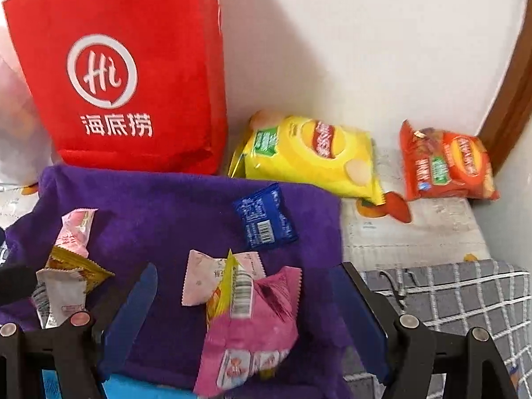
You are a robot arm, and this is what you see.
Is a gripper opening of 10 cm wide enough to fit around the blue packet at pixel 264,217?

yes

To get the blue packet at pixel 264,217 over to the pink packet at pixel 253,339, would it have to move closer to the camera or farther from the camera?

closer

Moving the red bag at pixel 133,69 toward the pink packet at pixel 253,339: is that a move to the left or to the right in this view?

right

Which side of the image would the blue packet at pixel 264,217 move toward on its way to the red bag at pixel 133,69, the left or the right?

left

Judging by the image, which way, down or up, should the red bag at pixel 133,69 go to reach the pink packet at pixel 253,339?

down

